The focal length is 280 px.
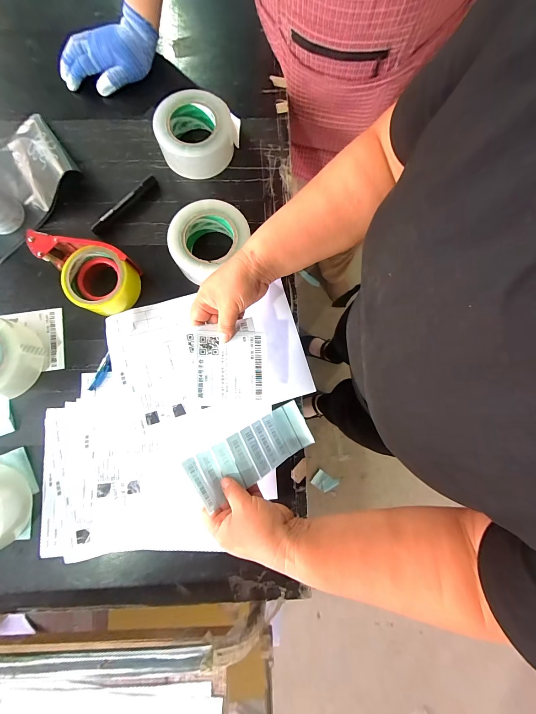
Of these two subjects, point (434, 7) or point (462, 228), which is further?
point (434, 7)

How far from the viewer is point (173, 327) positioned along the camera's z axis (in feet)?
1.478

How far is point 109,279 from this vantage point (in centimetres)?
47.9

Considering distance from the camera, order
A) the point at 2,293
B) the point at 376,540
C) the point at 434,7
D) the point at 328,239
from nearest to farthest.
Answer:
1. the point at 376,540
2. the point at 328,239
3. the point at 434,7
4. the point at 2,293

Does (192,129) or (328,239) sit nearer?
(328,239)

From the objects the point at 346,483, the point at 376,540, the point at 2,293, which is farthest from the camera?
the point at 346,483

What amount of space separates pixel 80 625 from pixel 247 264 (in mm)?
550

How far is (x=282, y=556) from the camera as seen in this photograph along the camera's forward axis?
0.286m

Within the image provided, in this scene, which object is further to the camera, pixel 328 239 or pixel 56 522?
pixel 56 522

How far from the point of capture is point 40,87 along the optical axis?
53.0 cm

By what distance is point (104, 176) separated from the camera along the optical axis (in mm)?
490

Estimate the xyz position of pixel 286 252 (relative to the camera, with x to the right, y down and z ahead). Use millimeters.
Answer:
(22, -128, 336)

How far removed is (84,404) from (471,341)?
0.495m

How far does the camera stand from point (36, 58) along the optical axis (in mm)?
537

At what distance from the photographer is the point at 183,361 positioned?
0.443m

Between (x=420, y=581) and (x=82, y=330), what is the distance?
21.51 inches

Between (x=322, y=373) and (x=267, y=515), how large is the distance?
1.011m

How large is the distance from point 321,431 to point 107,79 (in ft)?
4.239

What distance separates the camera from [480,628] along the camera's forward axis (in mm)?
242

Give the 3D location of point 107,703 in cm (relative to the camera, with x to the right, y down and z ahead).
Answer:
(-20.4, 44.0, 35.0)

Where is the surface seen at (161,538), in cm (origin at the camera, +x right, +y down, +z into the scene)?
(-16.0, 27.3, 41.4)

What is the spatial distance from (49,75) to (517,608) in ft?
3.289

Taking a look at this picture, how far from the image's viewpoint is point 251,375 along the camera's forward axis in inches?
14.97
